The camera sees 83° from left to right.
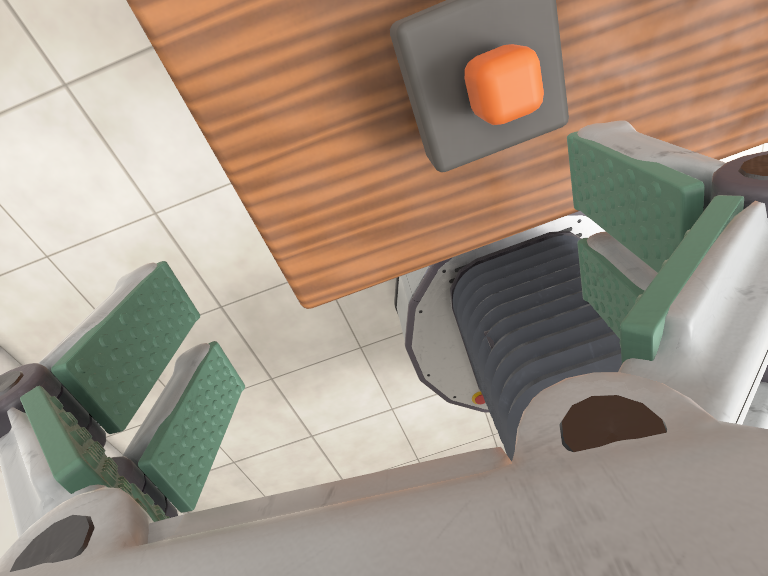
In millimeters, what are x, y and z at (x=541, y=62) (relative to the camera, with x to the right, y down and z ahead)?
(82, -117, 227)

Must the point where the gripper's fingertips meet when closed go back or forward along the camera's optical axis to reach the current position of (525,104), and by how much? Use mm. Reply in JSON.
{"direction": "forward", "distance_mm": 74}

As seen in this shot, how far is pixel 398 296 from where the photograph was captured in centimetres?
113.7

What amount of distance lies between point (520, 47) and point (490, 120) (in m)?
0.032

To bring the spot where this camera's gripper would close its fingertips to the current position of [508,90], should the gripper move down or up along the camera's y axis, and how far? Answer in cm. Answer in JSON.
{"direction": "up", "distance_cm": 8.7}

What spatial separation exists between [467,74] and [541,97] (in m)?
0.037

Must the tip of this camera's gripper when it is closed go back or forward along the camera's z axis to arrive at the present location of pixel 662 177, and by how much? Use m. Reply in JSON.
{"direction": "back", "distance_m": 0.054}

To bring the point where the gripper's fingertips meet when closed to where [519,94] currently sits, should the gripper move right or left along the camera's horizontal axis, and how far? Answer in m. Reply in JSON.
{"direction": "right", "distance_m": 0.063}

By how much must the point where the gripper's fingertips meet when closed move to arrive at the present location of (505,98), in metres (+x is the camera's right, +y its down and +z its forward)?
(0.056, -0.084, 0.071)

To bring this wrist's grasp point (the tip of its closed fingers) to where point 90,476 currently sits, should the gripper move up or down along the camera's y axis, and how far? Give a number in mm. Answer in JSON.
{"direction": "down", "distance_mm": 29}

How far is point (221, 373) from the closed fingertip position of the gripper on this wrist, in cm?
5.8

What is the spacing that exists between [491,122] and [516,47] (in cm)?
3.3

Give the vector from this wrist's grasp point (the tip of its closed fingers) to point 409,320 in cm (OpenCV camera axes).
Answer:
(5.9, 7.6, 86.2)

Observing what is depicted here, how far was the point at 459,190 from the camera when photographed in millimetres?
315

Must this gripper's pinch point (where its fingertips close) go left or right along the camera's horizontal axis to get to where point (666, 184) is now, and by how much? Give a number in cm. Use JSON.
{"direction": "right", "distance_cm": 4.8}

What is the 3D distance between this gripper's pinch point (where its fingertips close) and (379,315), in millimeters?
1165

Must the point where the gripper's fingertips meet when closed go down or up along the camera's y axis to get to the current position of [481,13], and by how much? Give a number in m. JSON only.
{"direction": "up", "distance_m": 0.131}

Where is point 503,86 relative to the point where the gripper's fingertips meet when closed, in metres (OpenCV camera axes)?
(0.055, -0.088, 0.068)

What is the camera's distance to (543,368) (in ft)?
2.116

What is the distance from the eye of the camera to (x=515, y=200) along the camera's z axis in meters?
0.324
